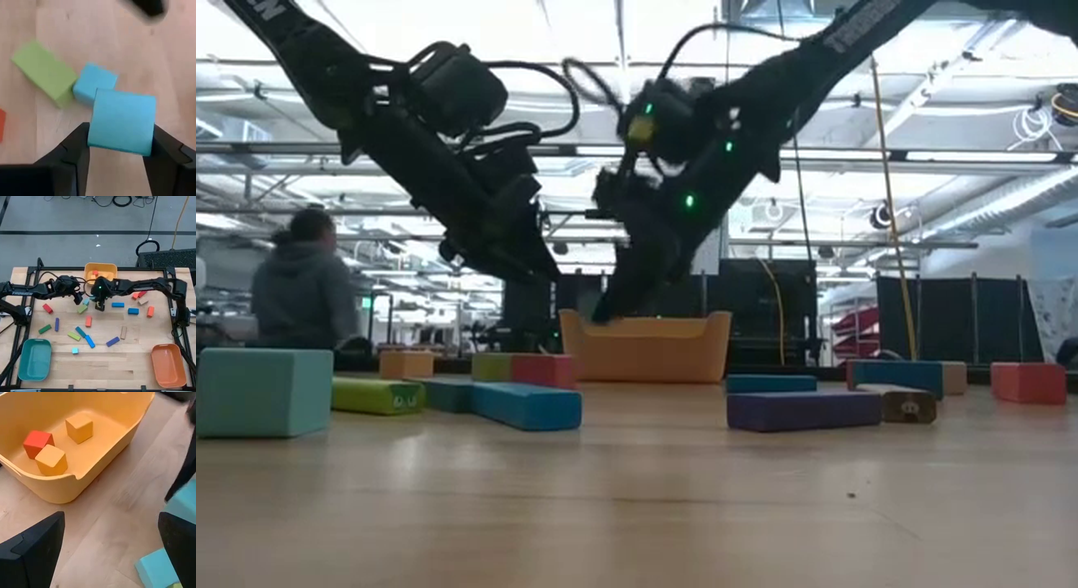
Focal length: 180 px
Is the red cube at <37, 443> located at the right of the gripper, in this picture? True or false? False
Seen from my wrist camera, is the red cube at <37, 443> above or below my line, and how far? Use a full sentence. Measured in the wrist cam image, the red cube at <37, 443>'s vertical distance from the end effector's aim line is 3.6 centimeters up.
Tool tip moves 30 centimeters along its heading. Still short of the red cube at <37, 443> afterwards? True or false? False
